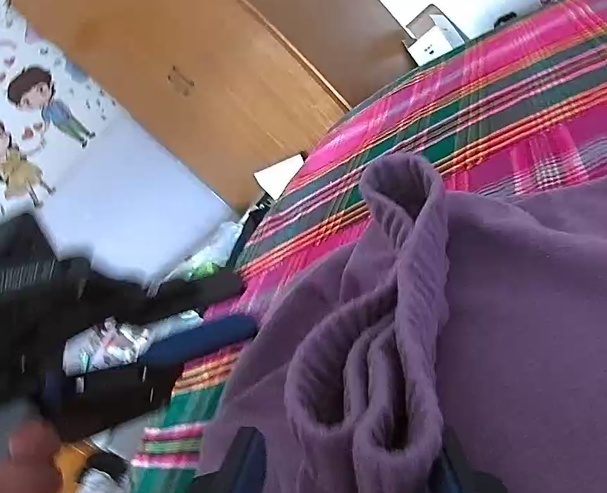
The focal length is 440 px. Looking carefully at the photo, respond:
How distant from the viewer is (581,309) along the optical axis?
0.13 m

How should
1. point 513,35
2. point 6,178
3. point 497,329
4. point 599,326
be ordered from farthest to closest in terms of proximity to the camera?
point 6,178 > point 513,35 > point 497,329 > point 599,326

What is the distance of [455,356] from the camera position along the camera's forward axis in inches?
6.21

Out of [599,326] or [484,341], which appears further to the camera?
[484,341]

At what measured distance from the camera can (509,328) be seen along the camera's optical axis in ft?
0.49

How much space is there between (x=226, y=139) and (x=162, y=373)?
1423 mm

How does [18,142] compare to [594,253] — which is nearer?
[594,253]

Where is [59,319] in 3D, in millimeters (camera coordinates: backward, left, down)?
(-176, 114, 28)

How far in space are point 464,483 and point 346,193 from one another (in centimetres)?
35.3

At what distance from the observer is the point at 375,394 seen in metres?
0.12

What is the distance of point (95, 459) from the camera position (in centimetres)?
112.0

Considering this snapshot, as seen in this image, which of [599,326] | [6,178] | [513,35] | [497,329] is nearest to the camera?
[599,326]

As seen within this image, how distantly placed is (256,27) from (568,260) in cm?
117.5

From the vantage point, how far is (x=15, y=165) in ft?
4.60

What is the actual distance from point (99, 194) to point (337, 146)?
1333 millimetres

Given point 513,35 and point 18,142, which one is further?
point 18,142

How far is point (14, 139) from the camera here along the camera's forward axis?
1410 mm

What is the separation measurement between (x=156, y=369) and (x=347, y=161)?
340mm

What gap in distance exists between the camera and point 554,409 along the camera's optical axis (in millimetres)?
114

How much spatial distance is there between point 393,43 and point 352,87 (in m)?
0.35

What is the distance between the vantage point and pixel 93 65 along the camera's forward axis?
153.8 centimetres

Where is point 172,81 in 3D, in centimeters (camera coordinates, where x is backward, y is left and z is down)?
(-142.9, 47.1, -59.9)

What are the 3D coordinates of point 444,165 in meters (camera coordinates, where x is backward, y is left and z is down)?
(-0.314, -0.105, -0.064)
